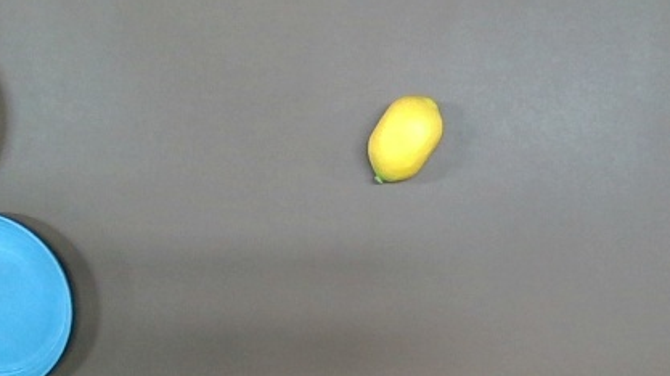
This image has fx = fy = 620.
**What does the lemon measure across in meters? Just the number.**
0.058

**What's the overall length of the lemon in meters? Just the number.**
0.093

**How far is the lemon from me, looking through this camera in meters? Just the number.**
0.569

